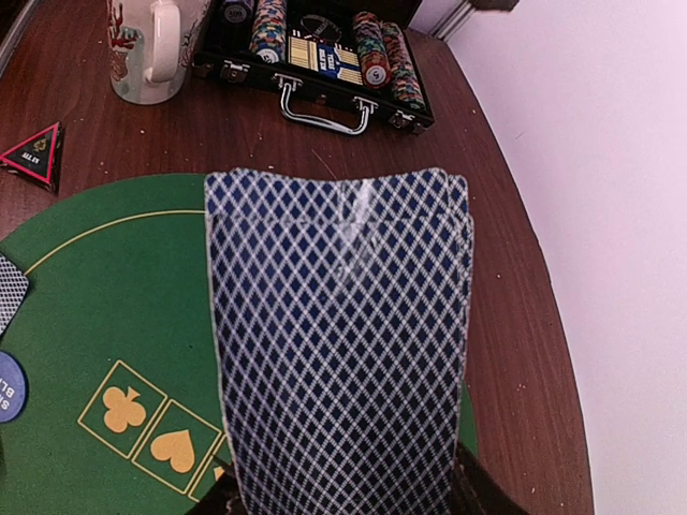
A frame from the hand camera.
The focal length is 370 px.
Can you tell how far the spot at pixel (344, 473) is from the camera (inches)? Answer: 2.7 in
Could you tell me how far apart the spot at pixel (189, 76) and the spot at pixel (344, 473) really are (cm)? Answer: 38.0 cm
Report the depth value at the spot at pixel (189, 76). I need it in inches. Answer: 12.7 in
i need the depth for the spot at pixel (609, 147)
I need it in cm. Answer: 42.0 cm
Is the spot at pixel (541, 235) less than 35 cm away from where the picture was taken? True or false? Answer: False
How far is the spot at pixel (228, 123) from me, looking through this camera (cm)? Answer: 32.5 cm
